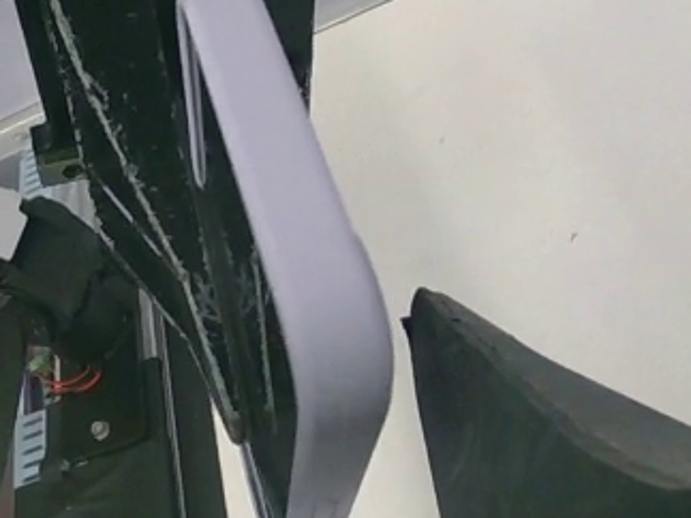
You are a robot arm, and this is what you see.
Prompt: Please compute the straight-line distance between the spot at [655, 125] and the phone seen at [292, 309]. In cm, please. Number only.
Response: 56.2

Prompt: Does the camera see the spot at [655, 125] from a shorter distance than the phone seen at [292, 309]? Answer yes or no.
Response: no

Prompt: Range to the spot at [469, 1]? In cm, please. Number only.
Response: 72.5

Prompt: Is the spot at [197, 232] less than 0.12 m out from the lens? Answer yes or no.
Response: no

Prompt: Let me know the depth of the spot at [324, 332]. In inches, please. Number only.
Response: 3.8

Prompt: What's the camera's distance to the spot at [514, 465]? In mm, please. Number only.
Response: 102

